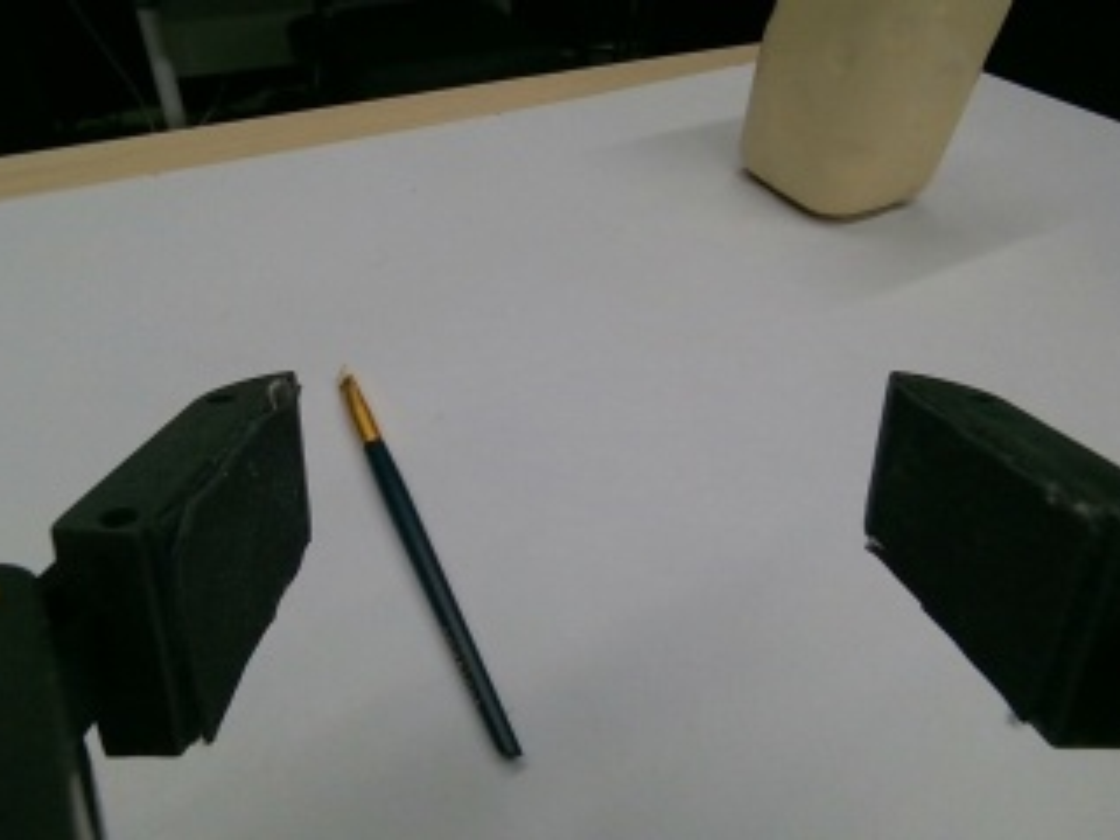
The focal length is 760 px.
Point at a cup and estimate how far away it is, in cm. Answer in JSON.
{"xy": [859, 96], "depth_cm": 34.3}
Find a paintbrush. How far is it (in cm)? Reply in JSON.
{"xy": [428, 568], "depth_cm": 21.6}
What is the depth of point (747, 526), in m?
0.240
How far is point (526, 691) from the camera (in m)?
0.195
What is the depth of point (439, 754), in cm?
18.1
